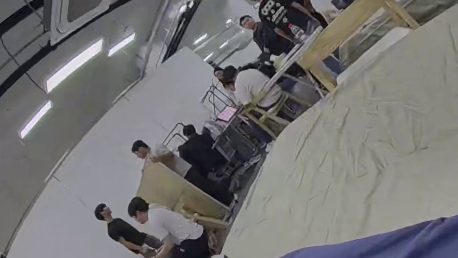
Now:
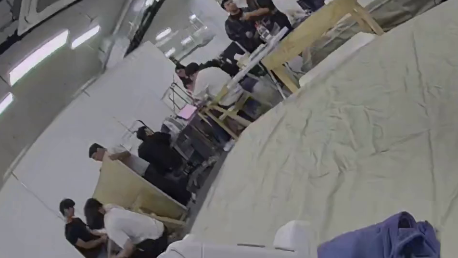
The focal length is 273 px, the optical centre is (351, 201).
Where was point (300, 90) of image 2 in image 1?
[337, 88]
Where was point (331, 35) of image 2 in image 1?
[366, 32]
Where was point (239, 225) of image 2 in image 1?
[276, 226]
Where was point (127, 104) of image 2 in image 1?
[167, 107]
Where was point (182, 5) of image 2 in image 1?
[216, 10]
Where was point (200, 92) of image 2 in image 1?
[241, 93]
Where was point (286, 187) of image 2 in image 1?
[323, 187]
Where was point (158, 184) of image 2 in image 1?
[200, 185]
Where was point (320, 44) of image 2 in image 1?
[356, 41]
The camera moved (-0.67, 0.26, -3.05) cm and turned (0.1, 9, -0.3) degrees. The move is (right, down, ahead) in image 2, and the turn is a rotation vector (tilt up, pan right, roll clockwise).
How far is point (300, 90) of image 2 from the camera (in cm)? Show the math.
In image 1: (337, 88)
Lens distortion: too large to triangulate
Estimated depth ≈ 115.3 cm
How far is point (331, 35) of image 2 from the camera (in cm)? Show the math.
In image 1: (366, 32)
Lens distortion: too large to triangulate
Estimated depth ≈ 178.2 cm
